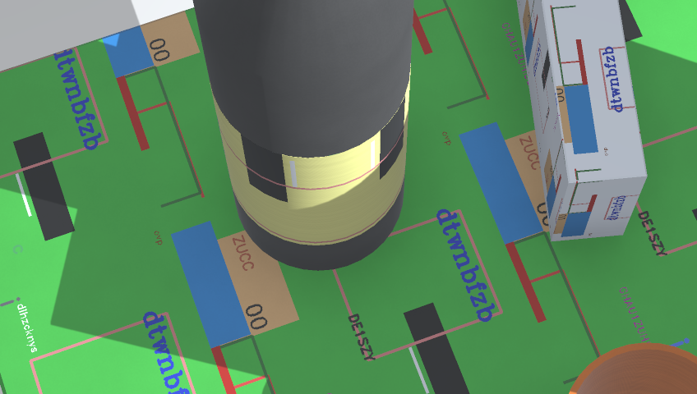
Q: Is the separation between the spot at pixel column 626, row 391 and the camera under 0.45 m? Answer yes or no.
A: No
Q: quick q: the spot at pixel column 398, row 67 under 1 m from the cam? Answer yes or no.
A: Yes
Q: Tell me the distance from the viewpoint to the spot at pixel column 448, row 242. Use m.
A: 0.886 m
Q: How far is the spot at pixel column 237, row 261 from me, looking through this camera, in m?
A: 0.884 m
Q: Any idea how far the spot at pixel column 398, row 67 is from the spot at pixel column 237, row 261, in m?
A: 0.216 m
